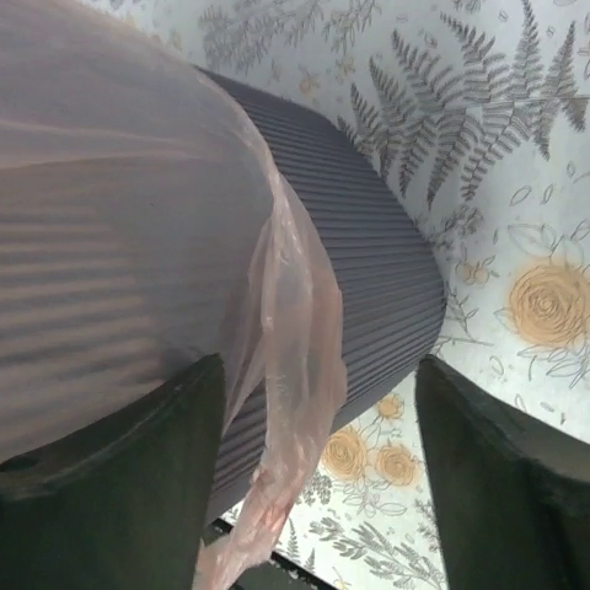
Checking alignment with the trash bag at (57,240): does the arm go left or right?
left
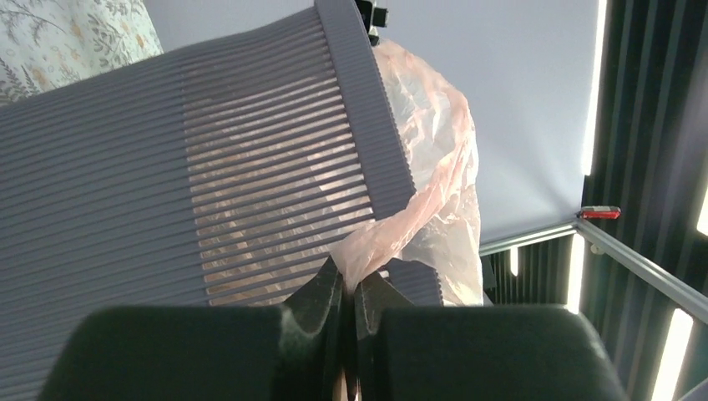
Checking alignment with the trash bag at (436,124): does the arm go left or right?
right
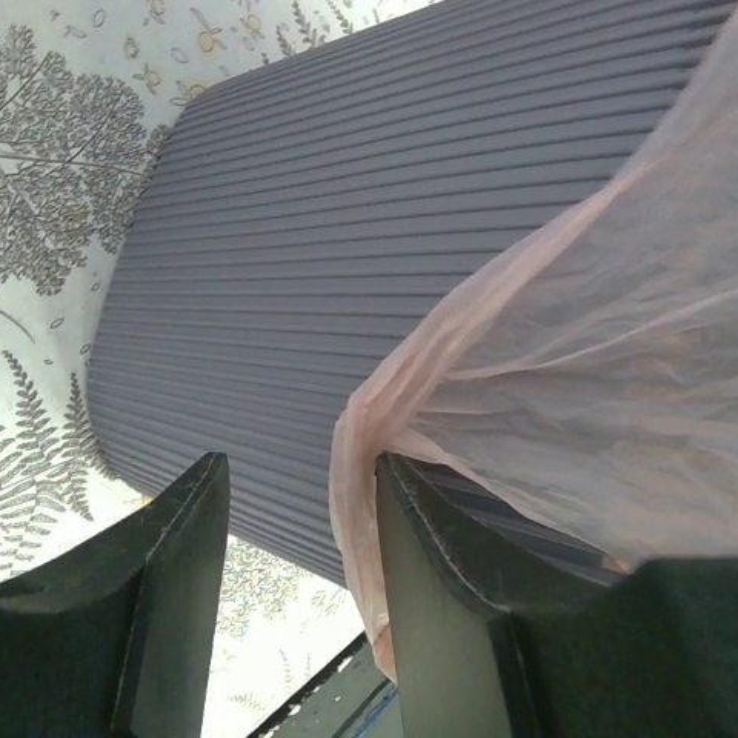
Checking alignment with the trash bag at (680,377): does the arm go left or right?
right
